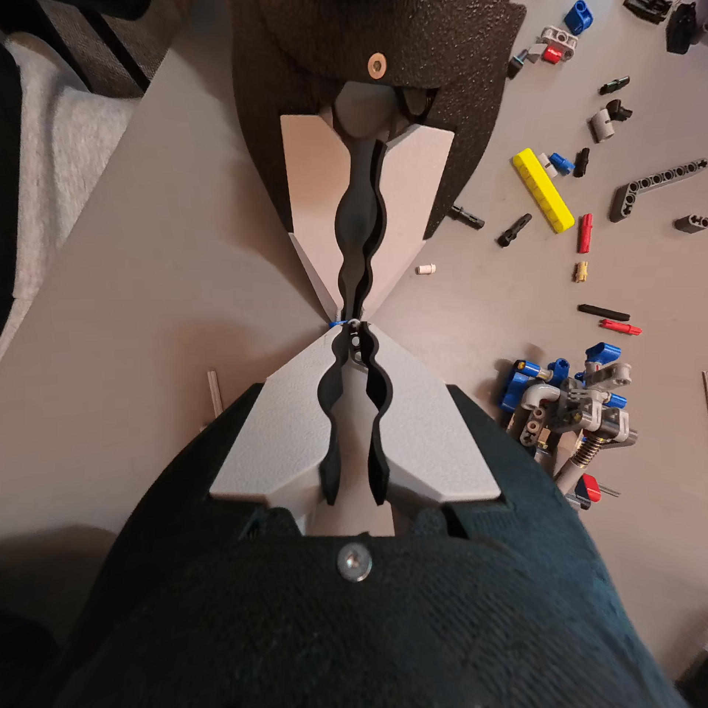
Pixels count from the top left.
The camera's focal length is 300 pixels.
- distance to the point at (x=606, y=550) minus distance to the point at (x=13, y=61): -1.1 inches
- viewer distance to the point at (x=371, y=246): 5.5 inches
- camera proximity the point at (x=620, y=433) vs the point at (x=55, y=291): the point at (x=620, y=433)
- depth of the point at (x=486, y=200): 7.3 inches
